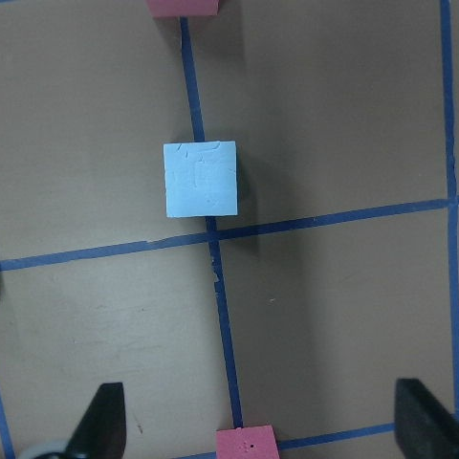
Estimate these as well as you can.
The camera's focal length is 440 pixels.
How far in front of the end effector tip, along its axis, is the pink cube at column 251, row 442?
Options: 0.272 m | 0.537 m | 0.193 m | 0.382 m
0.272 m
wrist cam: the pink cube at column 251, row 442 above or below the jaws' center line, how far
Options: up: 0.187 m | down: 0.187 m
down: 0.187 m
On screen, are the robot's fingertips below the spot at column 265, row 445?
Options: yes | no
no
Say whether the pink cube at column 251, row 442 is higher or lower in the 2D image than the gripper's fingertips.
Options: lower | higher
lower
